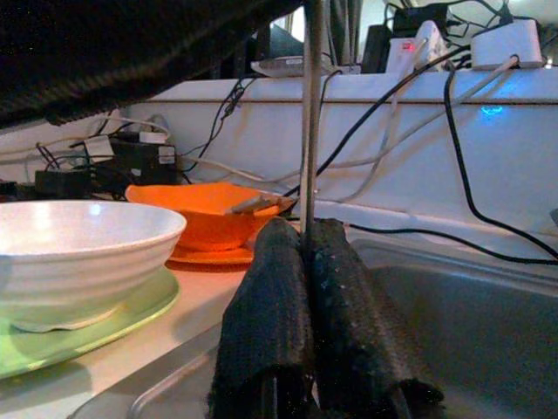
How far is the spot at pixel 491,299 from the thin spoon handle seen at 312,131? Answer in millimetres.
401 mm or so.
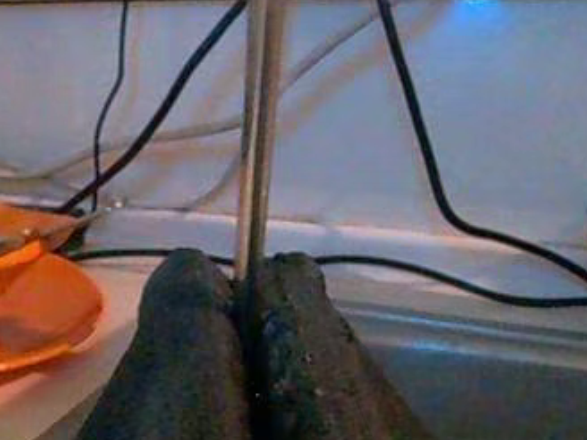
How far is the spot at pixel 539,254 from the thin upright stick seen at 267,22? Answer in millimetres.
407 mm or so.
